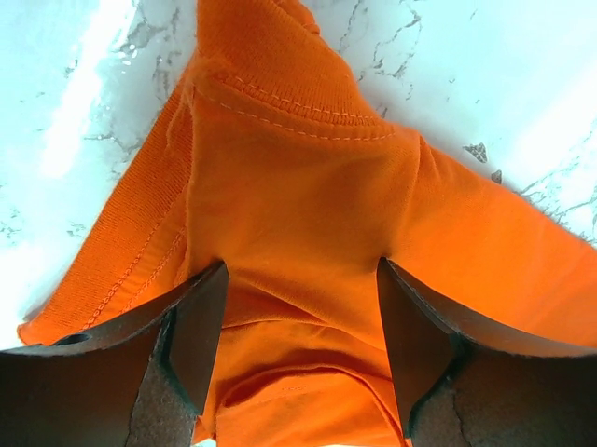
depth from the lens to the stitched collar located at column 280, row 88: 108 millimeters
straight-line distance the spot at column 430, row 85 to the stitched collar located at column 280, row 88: 60 millimeters
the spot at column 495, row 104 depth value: 144 millimeters
